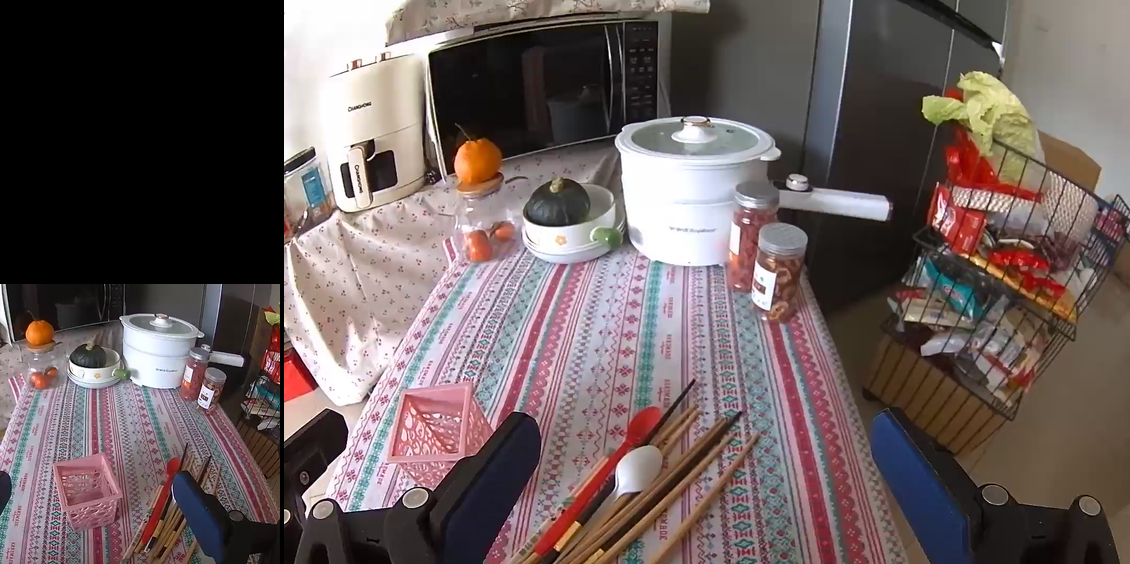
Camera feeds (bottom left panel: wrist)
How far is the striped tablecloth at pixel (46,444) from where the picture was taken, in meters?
roughly 0.418 meters
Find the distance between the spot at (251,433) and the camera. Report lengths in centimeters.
roughly 76.9 centimeters
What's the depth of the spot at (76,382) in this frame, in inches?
roughly 22.5 inches
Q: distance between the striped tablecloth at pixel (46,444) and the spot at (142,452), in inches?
roughly 8.4 inches
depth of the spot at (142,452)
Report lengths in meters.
roughly 0.447 meters
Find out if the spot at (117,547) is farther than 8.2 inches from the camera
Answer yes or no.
yes
